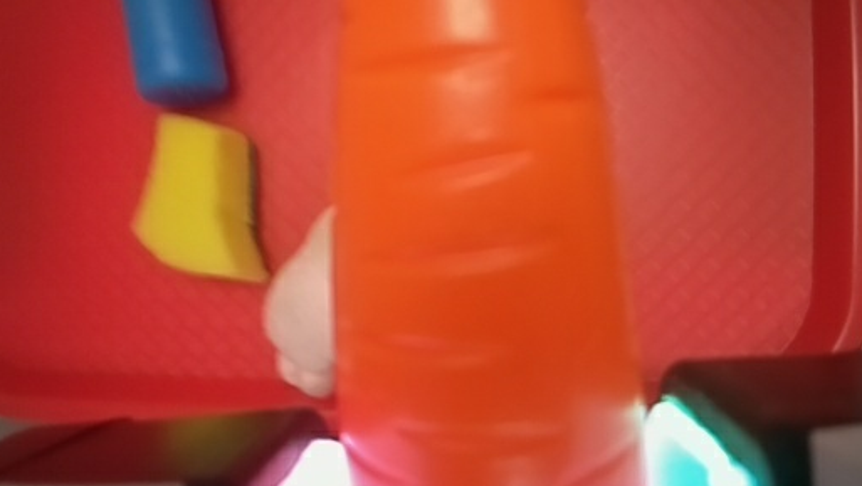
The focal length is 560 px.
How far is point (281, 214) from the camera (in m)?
0.228
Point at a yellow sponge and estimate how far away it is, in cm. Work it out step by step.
Position in the image: (195, 212)
Edge pixels: (194, 273), (229, 129)
Size in pixels = sqrt((229 - 194)^2 + (273 - 129)^2) = 148 px
Physical size: about 5.6 cm
Distance from the camera = focal length * physical size / size in pixels = 560 * 5.6 / 148 = 21.2 cm
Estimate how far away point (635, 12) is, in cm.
22.1
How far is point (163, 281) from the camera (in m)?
0.232
